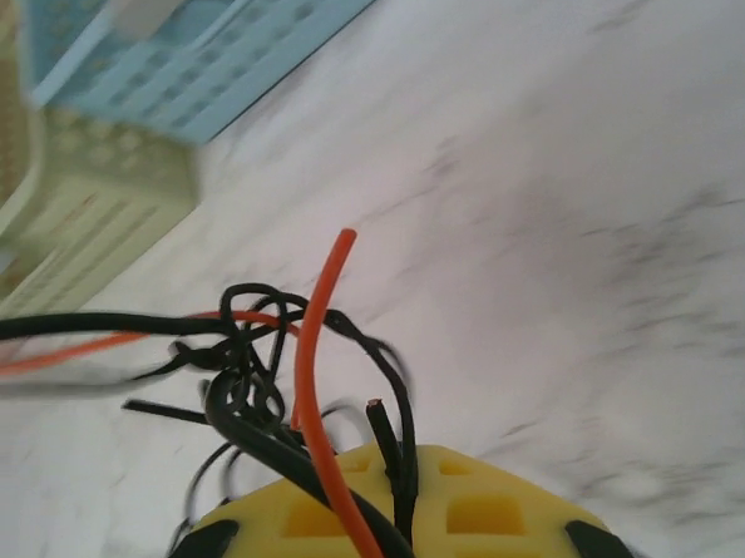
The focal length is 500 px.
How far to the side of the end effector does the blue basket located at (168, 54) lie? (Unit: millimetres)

Left by 99 millimetres

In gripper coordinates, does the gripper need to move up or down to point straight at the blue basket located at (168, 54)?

Up

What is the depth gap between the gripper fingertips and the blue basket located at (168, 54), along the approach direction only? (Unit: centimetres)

About 15.7 centimetres

